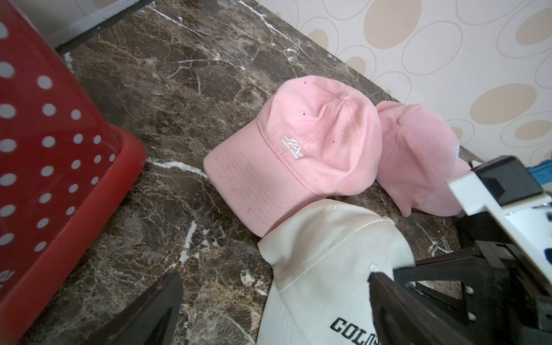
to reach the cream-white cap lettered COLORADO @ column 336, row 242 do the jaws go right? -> yes
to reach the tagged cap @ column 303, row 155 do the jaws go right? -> yes
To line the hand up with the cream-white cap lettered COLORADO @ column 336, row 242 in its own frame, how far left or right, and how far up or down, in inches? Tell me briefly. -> It's 2.3 inches right and 1.9 inches down.
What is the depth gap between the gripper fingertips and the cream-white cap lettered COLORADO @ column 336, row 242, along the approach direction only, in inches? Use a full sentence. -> The approach-axis offset between the TCP and the cream-white cap lettered COLORADO @ column 336, row 242 is 2.8 inches.
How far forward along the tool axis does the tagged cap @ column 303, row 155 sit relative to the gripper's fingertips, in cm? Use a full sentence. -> The approach depth from the fingertips to the tagged cap @ column 303, row 155 is about 15.1 centimetres.
